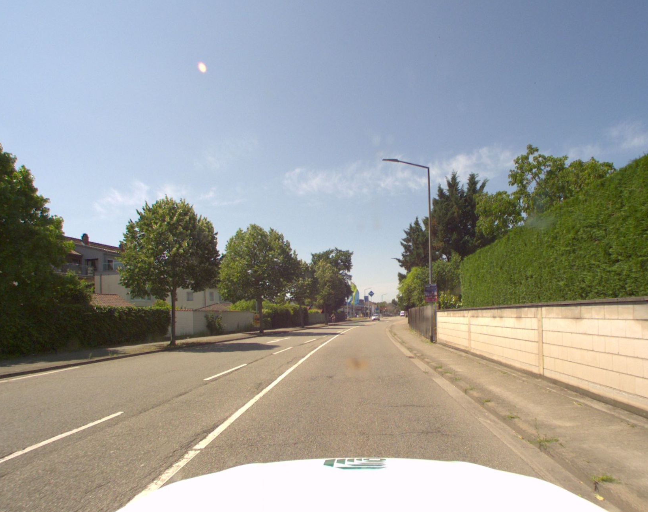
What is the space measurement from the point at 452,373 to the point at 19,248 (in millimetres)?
17299

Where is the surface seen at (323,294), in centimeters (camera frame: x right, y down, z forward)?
(19, 539, 5302)

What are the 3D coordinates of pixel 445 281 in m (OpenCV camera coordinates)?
(7.54, 1.59, 23.01)

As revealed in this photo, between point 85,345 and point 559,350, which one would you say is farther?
point 85,345

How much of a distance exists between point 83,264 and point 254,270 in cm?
2672

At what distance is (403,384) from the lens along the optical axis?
7.87 metres

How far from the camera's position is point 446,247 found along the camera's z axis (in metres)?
35.4

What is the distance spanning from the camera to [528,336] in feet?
25.7

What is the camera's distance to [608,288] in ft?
20.8

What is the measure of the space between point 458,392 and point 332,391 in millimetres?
2487

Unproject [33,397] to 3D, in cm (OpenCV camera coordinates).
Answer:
(-561, 275, 752)

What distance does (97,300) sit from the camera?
65.4ft

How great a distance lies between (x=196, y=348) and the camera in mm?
18114

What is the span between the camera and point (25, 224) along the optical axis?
58.2ft

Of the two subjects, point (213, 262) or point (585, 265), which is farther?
point (213, 262)

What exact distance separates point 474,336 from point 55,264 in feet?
59.3

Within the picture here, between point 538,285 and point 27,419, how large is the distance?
33.7ft

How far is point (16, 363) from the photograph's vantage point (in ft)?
42.2

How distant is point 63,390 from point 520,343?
1007cm

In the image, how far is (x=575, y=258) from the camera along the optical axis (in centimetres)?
740

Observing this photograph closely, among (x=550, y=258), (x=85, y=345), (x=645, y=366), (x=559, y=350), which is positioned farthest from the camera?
(x=85, y=345)

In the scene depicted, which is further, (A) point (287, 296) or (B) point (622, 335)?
(A) point (287, 296)

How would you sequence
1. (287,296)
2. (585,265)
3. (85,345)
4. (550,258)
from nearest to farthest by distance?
(585,265), (550,258), (85,345), (287,296)
